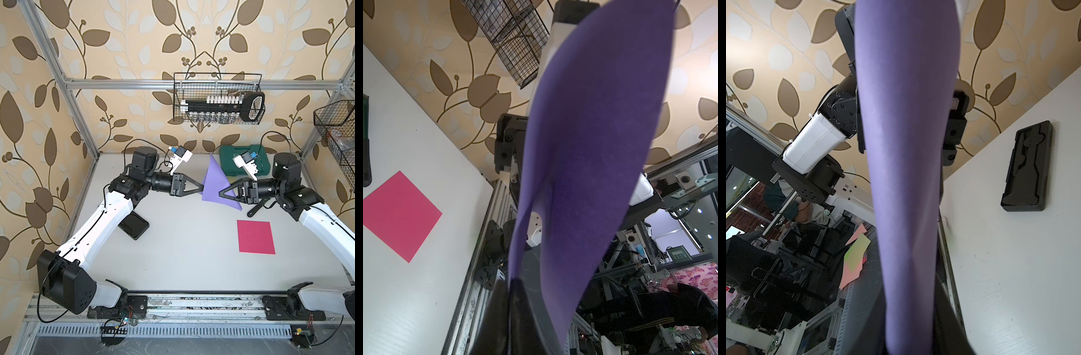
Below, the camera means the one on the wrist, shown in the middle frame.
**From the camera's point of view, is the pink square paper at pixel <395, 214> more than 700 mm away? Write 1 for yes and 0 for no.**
0

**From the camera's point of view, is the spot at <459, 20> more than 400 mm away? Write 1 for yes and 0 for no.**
1

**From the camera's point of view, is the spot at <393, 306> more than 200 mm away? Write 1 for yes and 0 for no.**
1

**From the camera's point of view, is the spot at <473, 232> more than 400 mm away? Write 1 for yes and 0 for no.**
1

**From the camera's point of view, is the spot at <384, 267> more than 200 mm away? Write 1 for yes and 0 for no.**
1

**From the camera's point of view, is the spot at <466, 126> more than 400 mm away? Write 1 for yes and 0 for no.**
1

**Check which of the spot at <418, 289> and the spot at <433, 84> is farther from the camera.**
Farther: the spot at <433, 84>

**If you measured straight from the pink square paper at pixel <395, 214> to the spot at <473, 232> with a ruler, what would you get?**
Around 225 mm, point to point.

